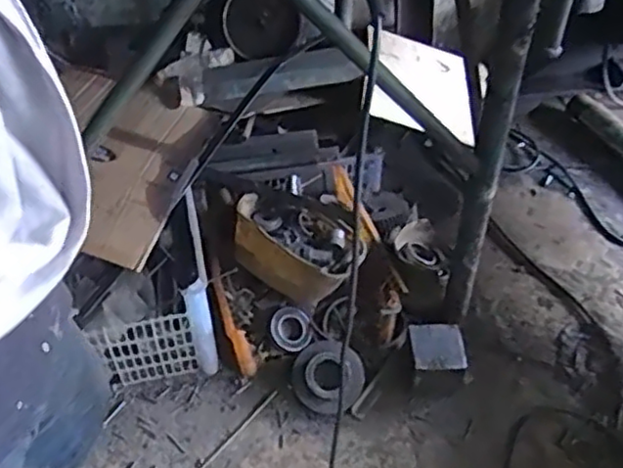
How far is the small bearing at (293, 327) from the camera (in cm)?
136.2
